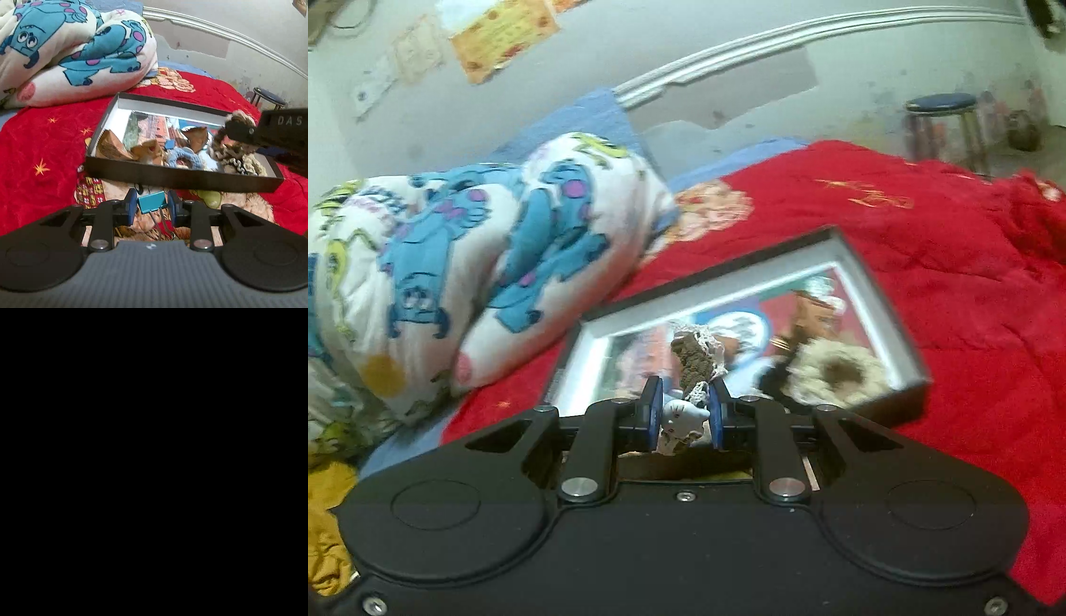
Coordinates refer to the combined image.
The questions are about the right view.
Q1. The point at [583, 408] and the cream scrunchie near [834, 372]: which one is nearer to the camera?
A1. cream scrunchie near [834, 372]

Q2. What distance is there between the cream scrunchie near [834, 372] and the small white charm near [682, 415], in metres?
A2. 0.135

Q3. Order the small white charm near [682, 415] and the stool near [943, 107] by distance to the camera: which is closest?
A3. small white charm

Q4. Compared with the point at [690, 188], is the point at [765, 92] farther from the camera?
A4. Yep

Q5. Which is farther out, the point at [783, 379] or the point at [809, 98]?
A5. point at [809, 98]

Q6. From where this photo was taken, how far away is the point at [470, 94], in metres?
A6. 0.963

